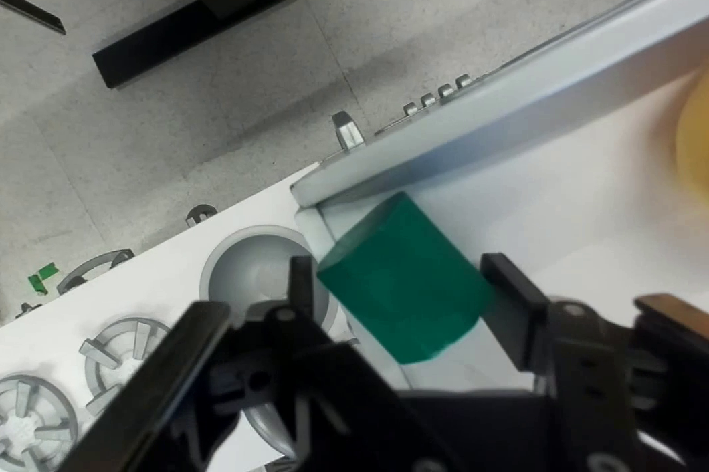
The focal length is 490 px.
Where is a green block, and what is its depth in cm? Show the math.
Location: (396, 272)
Endpoints: (362, 323), (450, 242)
Apparent size = √((450 - 362)² + (323 - 242)²) = 120 px
Physical size ≈ 3.6 cm
Distance = focal length · physical size / apparent size = 490 · 3.6 / 120 = 14.7 cm
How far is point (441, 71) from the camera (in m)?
0.947
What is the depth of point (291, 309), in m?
0.123
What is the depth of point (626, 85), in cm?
15.7
